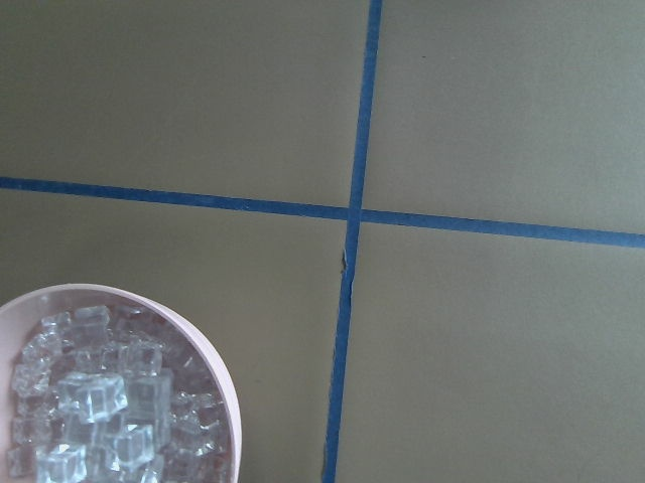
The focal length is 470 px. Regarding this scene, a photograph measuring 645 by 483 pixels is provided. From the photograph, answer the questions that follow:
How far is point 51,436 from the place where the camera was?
331mm

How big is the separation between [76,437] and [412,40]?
1.283 ft

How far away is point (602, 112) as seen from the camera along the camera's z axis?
360 mm

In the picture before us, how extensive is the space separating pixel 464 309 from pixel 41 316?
0.309 m

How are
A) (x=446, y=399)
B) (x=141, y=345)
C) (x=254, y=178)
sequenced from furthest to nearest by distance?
(x=254, y=178), (x=446, y=399), (x=141, y=345)

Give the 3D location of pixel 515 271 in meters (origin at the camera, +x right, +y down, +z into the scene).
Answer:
(0.148, 0.024, 0.359)

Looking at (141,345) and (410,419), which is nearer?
(141,345)

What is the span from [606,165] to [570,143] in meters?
0.031

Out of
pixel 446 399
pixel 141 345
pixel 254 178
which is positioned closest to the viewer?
pixel 141 345

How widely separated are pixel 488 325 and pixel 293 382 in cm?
15.8

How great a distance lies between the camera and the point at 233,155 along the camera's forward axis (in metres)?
0.386

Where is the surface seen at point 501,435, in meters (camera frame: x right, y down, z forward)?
(0.134, 0.148, 0.352)

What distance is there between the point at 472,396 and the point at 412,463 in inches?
2.70

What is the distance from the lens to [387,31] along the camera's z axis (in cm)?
38.0

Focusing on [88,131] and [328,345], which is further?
[88,131]

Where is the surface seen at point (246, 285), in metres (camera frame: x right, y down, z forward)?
(-0.063, 0.037, 0.378)

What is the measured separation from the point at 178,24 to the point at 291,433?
35.3cm

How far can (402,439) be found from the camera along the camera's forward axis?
0.359 meters

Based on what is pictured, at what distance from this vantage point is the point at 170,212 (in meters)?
0.388

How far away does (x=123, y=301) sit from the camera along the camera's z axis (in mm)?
328

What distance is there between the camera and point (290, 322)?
373 millimetres

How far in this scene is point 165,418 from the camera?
32.2 cm

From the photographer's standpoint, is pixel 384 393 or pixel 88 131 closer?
pixel 384 393
